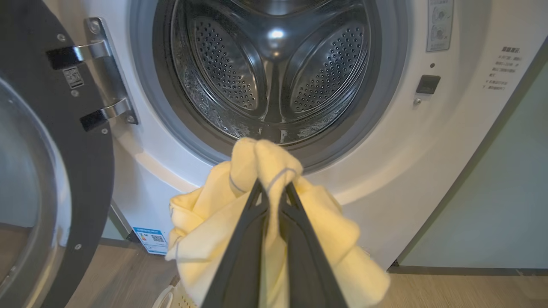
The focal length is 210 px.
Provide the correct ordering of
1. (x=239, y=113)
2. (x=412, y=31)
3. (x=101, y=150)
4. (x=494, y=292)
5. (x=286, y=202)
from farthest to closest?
(x=494, y=292) → (x=239, y=113) → (x=101, y=150) → (x=412, y=31) → (x=286, y=202)

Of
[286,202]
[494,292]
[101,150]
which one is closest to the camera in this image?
[286,202]

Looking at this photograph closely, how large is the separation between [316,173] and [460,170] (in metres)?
0.207

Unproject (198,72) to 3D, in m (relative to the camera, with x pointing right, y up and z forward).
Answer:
(-0.120, 0.123, 0.327)

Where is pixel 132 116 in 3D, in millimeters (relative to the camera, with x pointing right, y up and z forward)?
(-209, 51, 302)

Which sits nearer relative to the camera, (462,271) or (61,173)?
(61,173)

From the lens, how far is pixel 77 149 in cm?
22.9

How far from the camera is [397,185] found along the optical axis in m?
0.321

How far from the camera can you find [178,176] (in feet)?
1.214

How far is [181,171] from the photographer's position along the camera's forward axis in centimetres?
36.6

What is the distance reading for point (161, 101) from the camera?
28.9 centimetres

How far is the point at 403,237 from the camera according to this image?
0.402 m

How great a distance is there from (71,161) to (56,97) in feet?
0.231

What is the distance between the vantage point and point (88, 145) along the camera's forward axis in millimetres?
243

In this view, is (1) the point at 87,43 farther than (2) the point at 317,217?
Yes

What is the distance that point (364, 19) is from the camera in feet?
0.748

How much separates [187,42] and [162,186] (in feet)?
0.797

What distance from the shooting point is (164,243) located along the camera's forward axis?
1.636 feet

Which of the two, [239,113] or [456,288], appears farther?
[456,288]

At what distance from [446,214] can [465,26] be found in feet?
0.991

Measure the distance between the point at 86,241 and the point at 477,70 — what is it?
505 mm

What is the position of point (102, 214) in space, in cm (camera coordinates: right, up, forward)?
(-23.7, -8.8, 27.8)

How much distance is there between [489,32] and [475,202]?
275 millimetres
